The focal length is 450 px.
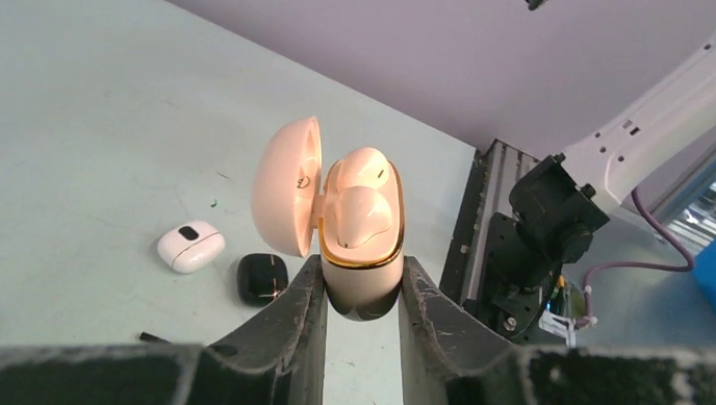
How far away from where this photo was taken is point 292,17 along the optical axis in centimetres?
75.8

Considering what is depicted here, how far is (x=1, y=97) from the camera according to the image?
1.606 feet

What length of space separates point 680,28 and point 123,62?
2.461 feet

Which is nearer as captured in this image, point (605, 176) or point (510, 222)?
point (605, 176)

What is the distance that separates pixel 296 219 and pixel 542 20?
2.159 ft

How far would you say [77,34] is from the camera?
0.618 metres

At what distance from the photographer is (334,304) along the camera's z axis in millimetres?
123

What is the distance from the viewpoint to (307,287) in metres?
0.112

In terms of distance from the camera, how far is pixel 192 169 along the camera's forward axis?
1.630ft

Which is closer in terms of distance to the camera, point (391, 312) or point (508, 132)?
point (391, 312)

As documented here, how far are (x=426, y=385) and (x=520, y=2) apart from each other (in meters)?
0.686

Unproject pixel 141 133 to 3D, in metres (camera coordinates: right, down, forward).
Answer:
(-0.245, -0.077, 0.514)

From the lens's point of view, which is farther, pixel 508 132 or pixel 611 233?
pixel 508 132

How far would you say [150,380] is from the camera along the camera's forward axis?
0.033 metres

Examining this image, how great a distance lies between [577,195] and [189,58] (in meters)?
0.553

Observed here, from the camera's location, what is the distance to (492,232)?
22.15 inches

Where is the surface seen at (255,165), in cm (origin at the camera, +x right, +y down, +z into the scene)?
(-12.0, -4.4, 53.5)
